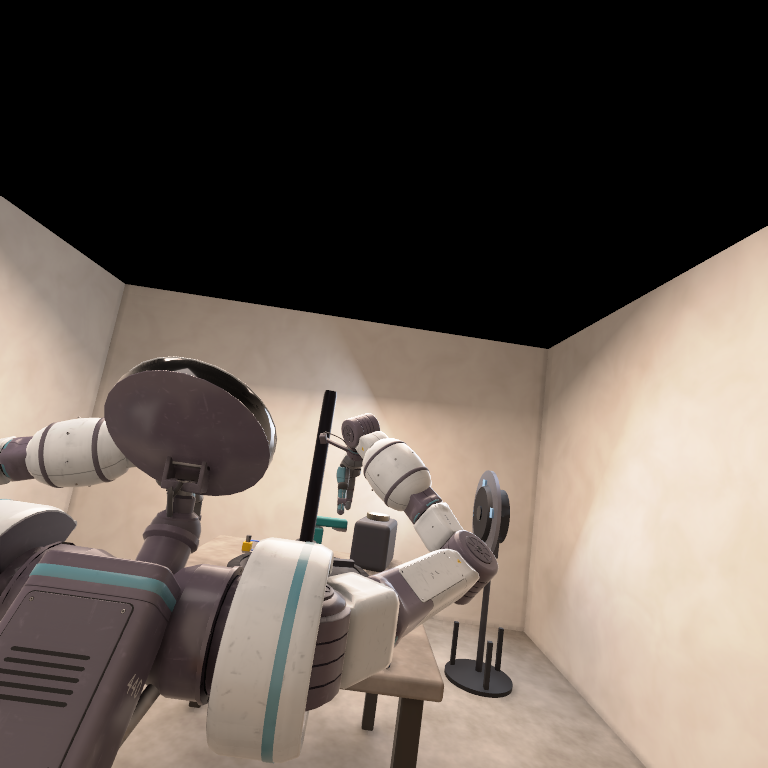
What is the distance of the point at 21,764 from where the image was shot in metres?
0.348

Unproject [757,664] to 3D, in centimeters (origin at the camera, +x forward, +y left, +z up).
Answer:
(170.4, -145.8, -109.5)

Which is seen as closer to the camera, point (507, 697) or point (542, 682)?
point (507, 697)

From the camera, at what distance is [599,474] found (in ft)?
9.954

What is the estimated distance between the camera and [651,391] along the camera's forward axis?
2604 mm

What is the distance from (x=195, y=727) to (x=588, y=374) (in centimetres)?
327.8

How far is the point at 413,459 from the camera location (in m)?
1.074

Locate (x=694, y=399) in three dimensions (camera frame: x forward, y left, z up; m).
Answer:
(2.248, -1.599, -0.080)

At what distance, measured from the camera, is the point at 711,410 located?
2.125m

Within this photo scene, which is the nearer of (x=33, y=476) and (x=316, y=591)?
(x=316, y=591)

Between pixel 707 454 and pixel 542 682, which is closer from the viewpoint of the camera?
pixel 707 454

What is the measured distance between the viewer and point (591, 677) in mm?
2772

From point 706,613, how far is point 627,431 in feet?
3.596

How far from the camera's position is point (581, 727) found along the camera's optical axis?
2.475 metres

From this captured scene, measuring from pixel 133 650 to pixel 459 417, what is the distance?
3.847 metres

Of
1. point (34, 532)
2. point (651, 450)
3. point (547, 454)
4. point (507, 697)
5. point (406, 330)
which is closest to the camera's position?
point (34, 532)

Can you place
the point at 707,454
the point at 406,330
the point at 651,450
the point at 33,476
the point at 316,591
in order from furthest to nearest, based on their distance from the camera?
the point at 406,330, the point at 651,450, the point at 707,454, the point at 33,476, the point at 316,591

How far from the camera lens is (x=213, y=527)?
388.8 cm

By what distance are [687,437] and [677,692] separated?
1.215m

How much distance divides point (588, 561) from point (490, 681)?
1.018 m

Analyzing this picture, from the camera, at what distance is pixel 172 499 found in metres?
0.616

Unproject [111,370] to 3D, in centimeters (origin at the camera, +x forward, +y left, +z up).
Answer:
(406.2, 253.5, 12.6)

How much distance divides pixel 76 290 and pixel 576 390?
4156 mm
